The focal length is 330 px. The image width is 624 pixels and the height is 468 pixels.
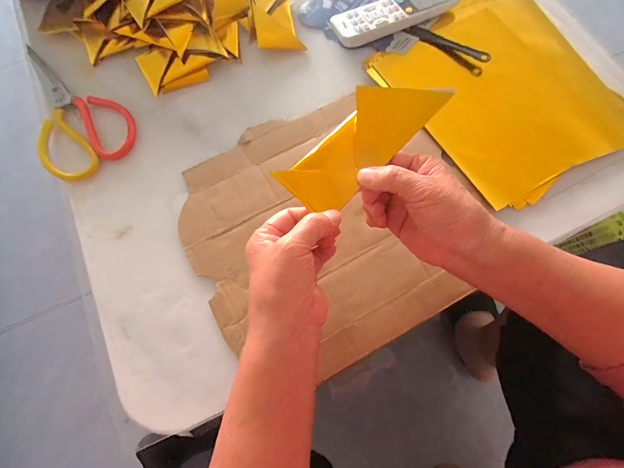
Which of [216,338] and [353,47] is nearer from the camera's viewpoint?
[216,338]

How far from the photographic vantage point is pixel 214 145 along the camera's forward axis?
41.5cm

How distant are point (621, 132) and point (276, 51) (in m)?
0.432

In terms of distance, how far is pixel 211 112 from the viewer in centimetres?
42.7

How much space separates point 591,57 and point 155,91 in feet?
1.869

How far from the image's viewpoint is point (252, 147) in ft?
1.318

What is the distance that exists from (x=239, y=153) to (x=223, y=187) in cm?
4.7

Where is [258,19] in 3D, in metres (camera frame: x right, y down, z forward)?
(-0.071, -0.286, 0.443)

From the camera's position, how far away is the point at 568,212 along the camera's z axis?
0.365 meters

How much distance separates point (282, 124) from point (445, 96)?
0.198m

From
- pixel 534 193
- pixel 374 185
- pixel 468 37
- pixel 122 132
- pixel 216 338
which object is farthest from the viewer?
pixel 468 37

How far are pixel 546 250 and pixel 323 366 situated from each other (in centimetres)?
21.6

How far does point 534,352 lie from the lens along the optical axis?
0.378 meters

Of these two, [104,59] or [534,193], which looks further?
[104,59]

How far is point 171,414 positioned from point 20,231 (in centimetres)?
93.8

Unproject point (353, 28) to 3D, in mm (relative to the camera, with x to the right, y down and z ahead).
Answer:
(54, -263, 423)

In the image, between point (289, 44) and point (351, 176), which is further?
point (289, 44)

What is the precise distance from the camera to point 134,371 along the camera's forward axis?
328 millimetres

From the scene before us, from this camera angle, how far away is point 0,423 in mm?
728

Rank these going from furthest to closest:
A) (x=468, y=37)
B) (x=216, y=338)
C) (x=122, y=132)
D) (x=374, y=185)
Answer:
(x=468, y=37)
(x=122, y=132)
(x=216, y=338)
(x=374, y=185)

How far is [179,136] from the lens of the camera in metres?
0.416

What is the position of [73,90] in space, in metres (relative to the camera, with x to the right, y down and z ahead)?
(-0.305, -0.183, 0.432)

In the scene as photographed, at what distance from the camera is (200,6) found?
43.9 centimetres
